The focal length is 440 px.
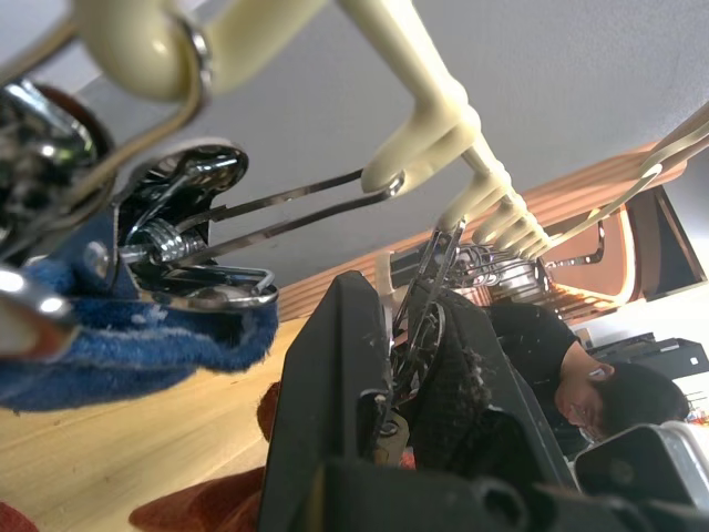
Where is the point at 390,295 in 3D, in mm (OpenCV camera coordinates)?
(7, 5, 87)

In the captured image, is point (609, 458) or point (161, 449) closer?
point (609, 458)

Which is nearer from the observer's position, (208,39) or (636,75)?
(208,39)

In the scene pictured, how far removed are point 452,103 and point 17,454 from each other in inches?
10.91

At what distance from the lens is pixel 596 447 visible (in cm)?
17.2

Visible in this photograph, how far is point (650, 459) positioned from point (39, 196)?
19.6cm

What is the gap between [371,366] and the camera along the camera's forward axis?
0.066 metres

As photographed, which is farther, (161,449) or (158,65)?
(161,449)

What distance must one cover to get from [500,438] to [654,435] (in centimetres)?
12.6

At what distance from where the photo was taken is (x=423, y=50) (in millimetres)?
67

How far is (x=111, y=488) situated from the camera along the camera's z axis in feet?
0.839

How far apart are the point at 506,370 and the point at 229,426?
0.334m

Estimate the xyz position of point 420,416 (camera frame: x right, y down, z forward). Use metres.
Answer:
(0.012, 0.026, 0.076)

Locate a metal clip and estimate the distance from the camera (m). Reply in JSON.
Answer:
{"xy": [419, 323], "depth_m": 0.079}

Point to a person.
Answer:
[598, 388]

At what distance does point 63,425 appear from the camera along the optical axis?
9.93 inches

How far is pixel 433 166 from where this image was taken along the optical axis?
0.274 ft

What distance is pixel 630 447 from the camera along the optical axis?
0.158 meters

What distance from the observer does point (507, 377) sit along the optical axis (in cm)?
6.7
